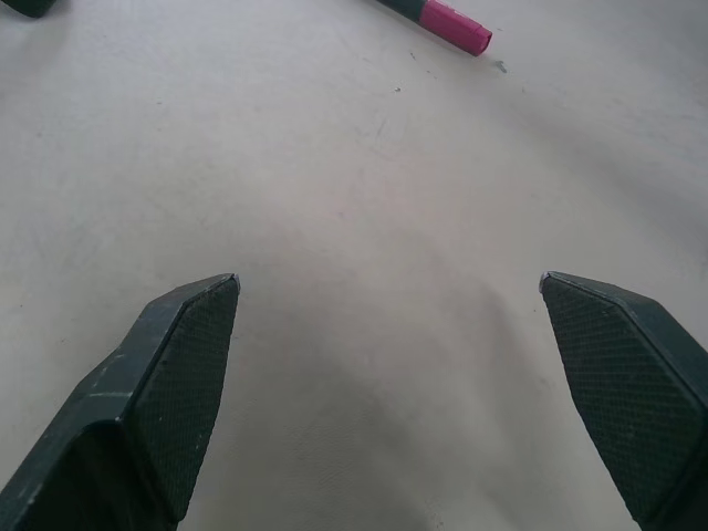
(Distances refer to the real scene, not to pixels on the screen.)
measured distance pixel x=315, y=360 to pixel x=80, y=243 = 7 cm
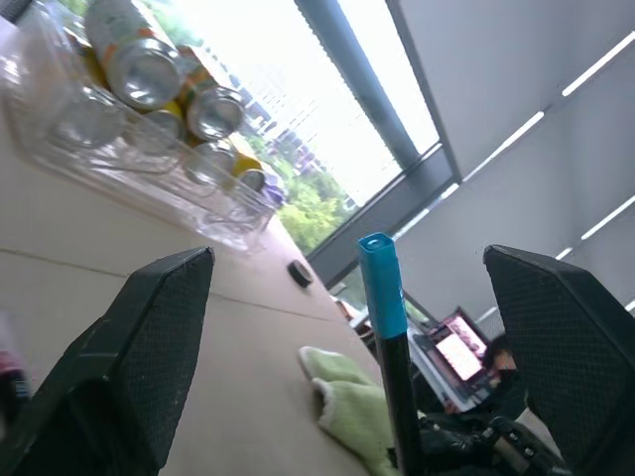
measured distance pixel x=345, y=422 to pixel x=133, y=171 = 30 cm
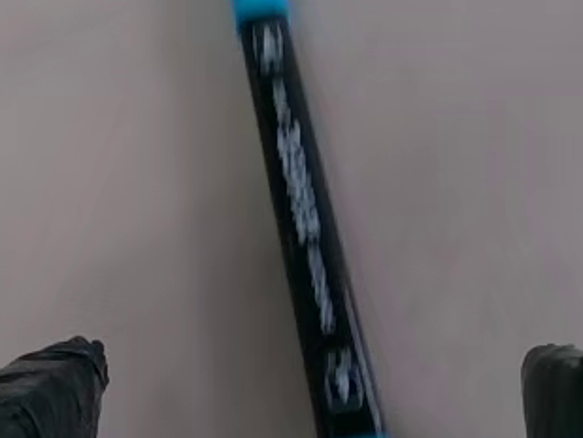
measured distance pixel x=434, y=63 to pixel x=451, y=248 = 4 cm
